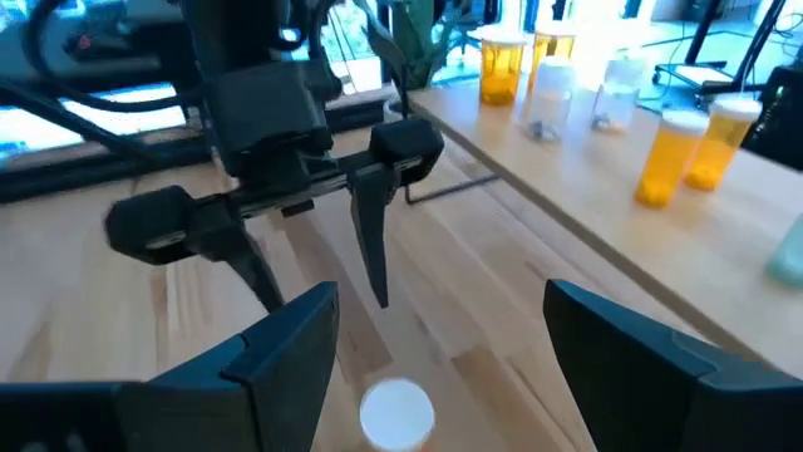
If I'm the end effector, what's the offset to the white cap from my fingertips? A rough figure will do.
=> 2 centimetres to the left, 14 centimetres down, 10 centimetres forward.
